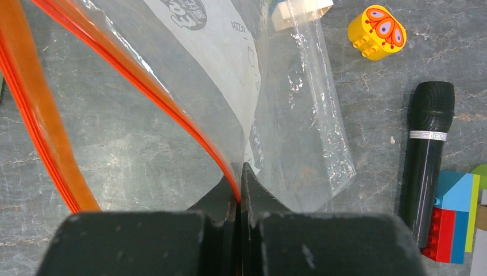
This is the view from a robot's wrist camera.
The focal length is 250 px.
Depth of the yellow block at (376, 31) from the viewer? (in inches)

11 in

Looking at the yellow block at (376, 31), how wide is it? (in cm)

6 cm

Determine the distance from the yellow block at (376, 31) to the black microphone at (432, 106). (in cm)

11 cm

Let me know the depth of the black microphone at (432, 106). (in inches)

11 in

